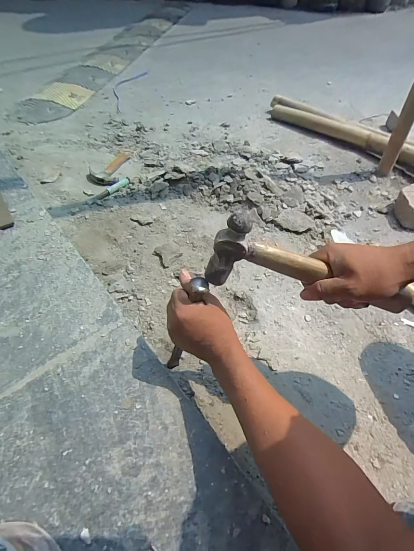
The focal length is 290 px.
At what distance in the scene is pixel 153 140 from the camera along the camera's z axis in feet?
4.320

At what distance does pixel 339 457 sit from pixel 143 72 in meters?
2.335

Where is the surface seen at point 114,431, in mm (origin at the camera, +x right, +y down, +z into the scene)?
(-124, 210, 391)

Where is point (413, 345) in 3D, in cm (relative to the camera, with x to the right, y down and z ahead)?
(42.9, 14.6, 60.6)

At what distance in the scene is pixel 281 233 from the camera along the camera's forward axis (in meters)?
0.819

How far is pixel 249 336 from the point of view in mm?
550

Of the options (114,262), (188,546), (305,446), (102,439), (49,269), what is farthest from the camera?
(114,262)

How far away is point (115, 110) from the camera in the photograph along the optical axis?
155.4 centimetres

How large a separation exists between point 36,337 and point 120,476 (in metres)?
0.254

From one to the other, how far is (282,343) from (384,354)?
21.9cm

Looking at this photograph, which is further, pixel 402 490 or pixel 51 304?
pixel 51 304

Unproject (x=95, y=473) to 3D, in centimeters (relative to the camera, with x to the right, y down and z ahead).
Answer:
(-13.9, 24.6, 36.0)

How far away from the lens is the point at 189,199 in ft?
2.974

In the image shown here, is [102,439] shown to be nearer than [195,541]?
No

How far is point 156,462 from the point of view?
1.213 feet

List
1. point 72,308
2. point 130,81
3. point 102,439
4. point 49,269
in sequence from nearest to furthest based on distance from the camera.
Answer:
point 102,439
point 72,308
point 49,269
point 130,81

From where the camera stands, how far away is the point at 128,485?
35.4cm

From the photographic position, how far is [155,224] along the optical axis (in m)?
0.808

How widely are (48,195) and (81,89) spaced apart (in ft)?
4.045

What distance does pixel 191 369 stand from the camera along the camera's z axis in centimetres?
50.9

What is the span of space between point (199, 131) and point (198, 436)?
131.8cm

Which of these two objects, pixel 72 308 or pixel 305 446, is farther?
pixel 72 308

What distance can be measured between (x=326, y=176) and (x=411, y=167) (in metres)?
0.342
